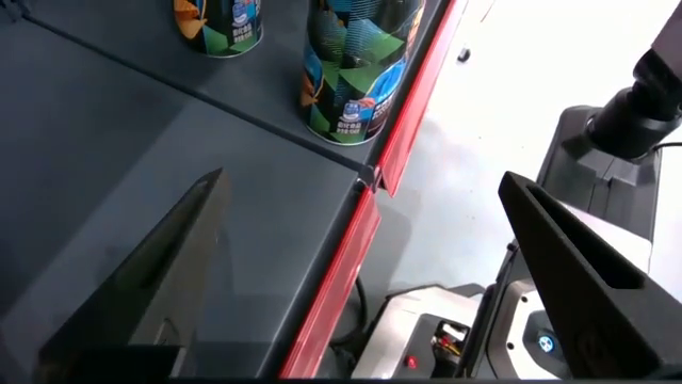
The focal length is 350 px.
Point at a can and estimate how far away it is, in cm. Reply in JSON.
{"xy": [360, 35], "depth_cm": 18.2}
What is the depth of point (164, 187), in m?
0.225
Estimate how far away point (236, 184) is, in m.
0.233
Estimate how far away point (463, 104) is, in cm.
149.0
